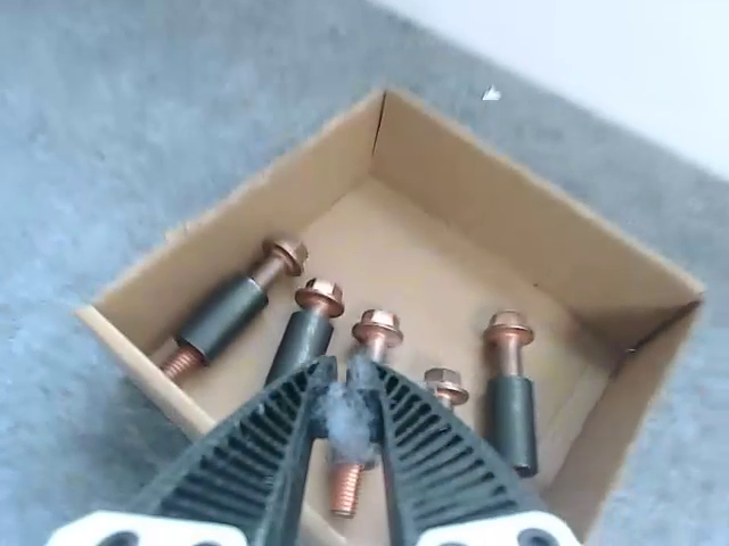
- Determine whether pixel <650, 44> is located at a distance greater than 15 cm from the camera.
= Yes
